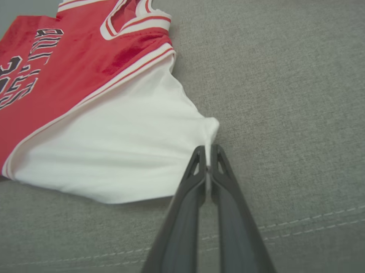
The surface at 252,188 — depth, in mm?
107 mm
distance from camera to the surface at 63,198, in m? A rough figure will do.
0.14 m
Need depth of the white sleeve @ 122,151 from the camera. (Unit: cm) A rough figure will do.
14 cm
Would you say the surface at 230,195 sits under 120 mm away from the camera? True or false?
true
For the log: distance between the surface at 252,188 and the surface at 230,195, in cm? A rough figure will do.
5 cm
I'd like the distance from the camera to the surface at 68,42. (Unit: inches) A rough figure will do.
9 in
